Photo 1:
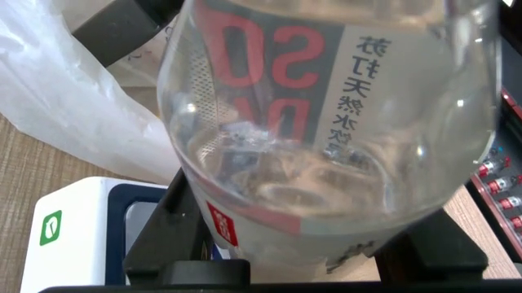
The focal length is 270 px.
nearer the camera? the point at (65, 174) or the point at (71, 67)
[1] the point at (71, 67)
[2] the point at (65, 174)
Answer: [1]
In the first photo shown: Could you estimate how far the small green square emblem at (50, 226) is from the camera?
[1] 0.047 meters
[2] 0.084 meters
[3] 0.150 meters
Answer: [3]
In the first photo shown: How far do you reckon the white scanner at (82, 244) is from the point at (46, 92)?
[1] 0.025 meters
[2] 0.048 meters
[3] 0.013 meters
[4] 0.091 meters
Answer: [4]
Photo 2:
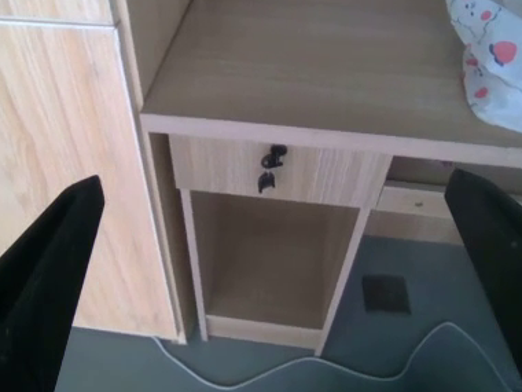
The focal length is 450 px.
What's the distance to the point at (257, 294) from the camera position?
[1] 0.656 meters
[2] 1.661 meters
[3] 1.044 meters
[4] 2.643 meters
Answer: [3]
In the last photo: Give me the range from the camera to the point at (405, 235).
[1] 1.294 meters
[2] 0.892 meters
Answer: [1]
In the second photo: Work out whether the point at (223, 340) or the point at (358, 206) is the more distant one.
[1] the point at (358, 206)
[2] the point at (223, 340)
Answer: [2]
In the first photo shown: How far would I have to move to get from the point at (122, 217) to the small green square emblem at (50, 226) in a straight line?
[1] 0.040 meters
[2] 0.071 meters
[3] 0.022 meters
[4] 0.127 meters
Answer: [1]
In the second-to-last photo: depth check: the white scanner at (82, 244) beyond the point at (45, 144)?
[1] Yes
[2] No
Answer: [2]
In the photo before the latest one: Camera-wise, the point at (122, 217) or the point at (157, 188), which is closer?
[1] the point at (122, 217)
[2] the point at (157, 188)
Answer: [1]
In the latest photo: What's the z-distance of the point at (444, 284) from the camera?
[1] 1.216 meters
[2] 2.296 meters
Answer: [1]
